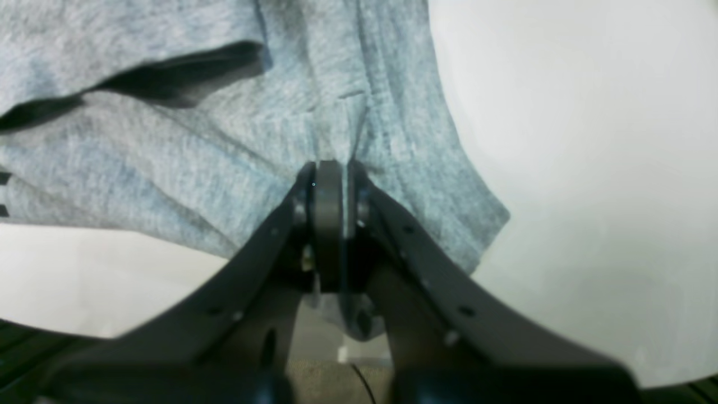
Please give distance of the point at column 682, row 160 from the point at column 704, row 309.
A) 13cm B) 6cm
B)
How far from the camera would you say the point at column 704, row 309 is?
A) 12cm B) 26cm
A)
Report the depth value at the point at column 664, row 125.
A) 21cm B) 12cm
B)
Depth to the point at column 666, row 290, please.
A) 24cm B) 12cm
B)
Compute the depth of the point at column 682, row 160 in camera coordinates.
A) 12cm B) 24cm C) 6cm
A)
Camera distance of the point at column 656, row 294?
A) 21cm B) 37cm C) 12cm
C)
